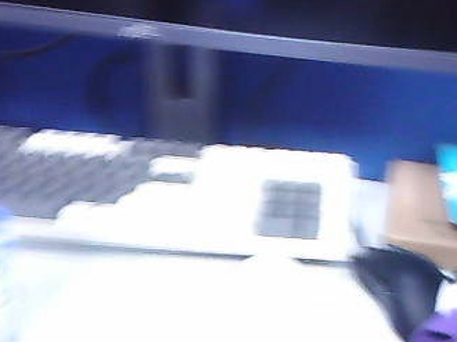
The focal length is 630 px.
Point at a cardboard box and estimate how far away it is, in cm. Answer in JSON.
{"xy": [418, 226], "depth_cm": 57.9}
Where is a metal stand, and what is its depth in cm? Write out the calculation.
Position in the image: (182, 74)
Opposite edges: (147, 92), (215, 92)
Apparent size = 215 − 147 = 68 px
True size ≈ 7.2 cm
Depth = focal length × true size ÷ apparent size = 630 × 7.2 ÷ 68 = 66.7 cm
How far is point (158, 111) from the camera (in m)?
0.668
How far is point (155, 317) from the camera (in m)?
0.483
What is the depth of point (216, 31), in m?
0.520
